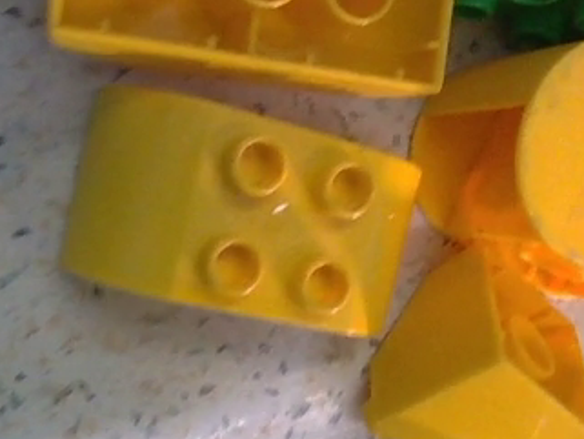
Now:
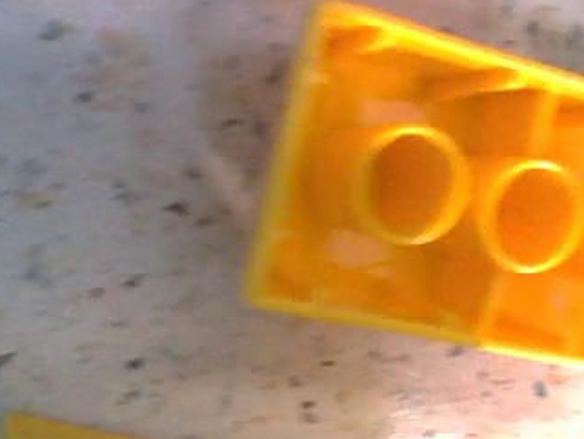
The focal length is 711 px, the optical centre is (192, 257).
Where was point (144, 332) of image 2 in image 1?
[1, 115]
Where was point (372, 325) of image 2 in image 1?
[152, 50]
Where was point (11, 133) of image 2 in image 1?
out of view
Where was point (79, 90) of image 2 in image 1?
out of view
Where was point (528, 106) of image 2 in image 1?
out of view
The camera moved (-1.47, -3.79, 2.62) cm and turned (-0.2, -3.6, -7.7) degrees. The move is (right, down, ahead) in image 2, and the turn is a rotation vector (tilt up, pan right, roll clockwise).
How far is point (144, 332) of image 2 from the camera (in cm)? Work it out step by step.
Match in image 1: (1, 115)
Lens distortion: small
Without the rotation = (1, 115) rotated by (0.2, 3.6, 7.7) degrees = (68, 93)
Parallax in y = 93 - 332 = -239 px
Pixels from centre = 93 - 257 = -164 px
Depth = (focal length * move down - pixels from centre * move ahead) / parallax = (711 * (-3.79) - (-164) * 2.62) / (-239) = (-2694.69 - (-429.68)) / (-239) = -2265.01 / (-239) = 9.5 cm
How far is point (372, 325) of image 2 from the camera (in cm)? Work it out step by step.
Match in image 1: (152, 50)
Lens distortion: small
Without the rotation = (152, 50) rotated by (0.2, 3.6, 7.7) degrees = (225, 47)
Parallax in y = 47 - 325 = -278 px
Pixels from centre = 47 - 257 = -210 px
Depth = (focal length * move down - pixels from centre * move ahead) / parallax = (711 * (-3.79) - (-210) * 2.62) / (-278) = (-2694.69 - (-550.2)) / (-278) = -2144.49 / (-278) = 7.7 cm
